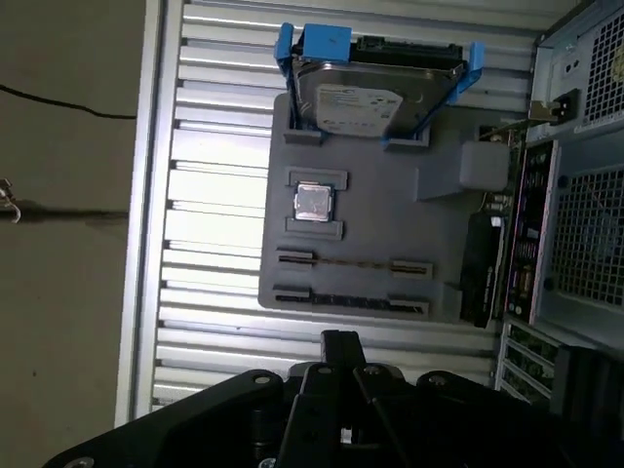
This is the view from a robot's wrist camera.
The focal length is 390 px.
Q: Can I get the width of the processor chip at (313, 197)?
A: ~0.03 m.
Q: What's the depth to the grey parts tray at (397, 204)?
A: ~0.37 m.
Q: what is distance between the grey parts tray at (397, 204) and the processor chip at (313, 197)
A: ~0.08 m.
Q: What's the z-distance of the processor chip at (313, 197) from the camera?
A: ~0.36 m.
